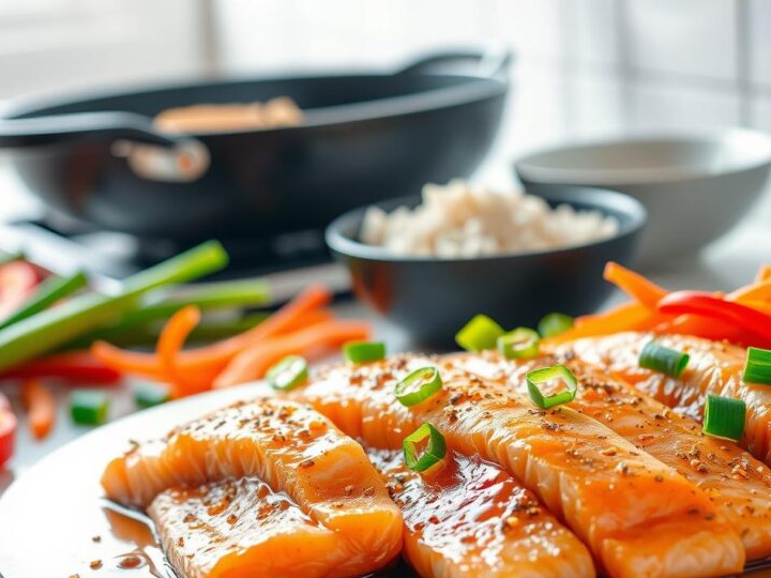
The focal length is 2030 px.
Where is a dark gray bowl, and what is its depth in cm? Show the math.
Location: (486, 277)
Endpoints: (352, 288), (633, 254)
Apparent span = √((633 − 352)² + (288 − 254)²) = 283 px
Real span ≈ 12.9 cm
Distance from the camera = focal length × real span / apparent span = 2030 × 12.9 / 283 = 92.5 cm
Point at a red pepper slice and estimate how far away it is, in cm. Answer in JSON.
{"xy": [750, 324], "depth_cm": 78.3}
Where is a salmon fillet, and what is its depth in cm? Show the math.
Location: (553, 467)
Endpoints: (330, 368), (741, 560)
Apparent span = √((741 − 330)² + (560 − 368)²) = 454 px
Real span ≈ 15.4 cm
Distance from the camera = focal length × real span / apparent span = 2030 × 15.4 / 454 = 68.9 cm
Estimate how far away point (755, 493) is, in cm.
69.2
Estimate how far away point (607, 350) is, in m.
0.80
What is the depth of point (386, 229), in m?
0.98
